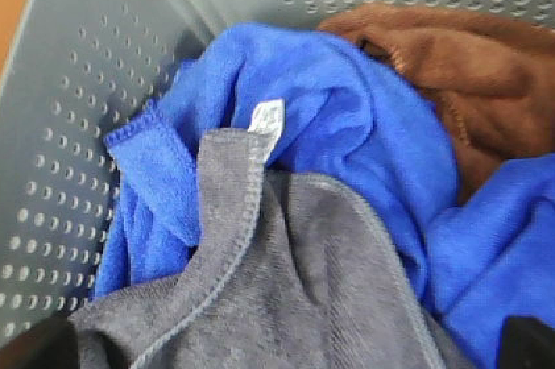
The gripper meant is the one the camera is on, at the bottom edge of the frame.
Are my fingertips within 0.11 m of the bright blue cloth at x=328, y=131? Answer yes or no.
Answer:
No.
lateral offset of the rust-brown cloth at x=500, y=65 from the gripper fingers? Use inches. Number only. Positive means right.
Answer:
4.1
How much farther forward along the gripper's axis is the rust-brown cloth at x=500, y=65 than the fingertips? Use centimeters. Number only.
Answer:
21.0
